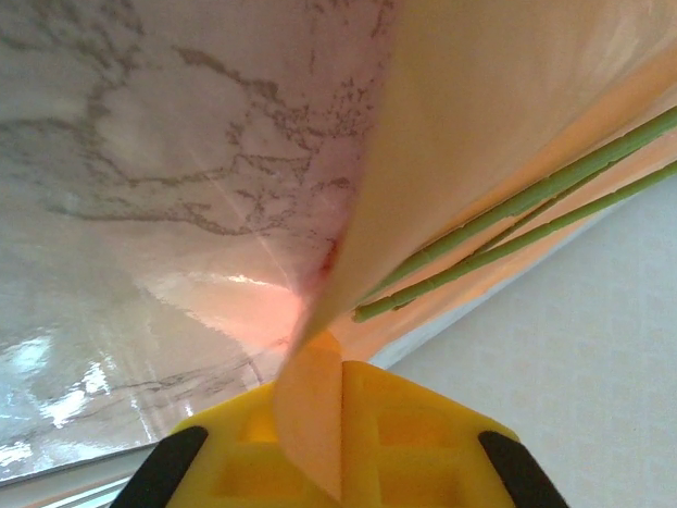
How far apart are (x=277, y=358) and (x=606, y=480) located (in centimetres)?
67.5

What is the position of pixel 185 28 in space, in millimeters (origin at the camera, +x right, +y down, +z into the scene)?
(-14, -21, 39)

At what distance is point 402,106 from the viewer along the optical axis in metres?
0.071

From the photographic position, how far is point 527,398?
0.665 meters

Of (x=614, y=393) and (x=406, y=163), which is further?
(x=614, y=393)

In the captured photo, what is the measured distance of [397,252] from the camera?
0.452 ft

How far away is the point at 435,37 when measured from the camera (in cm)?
6.1

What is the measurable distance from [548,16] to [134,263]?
8.1 centimetres

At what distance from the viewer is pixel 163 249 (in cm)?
6.7

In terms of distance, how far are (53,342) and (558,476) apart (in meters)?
0.746

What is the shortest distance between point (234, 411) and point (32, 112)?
0.167 feet

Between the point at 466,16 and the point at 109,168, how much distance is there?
0.052 metres

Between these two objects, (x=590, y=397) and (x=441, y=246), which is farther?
(x=590, y=397)

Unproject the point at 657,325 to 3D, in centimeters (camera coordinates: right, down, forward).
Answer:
(50.0, 11.2, 65.9)

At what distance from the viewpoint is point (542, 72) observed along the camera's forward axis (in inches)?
3.51

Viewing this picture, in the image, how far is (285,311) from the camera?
5.05 inches

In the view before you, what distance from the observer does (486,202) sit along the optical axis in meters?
0.156

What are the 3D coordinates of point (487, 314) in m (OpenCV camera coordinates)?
(0.248, 0.101, 0.706)

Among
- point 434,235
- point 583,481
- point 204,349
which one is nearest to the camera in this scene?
point 204,349

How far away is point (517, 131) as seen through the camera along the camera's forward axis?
0.361ft

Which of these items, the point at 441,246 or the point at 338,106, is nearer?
the point at 338,106

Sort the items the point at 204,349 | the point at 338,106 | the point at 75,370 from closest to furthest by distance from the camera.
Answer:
the point at 338,106, the point at 75,370, the point at 204,349

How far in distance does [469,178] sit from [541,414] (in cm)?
66.2
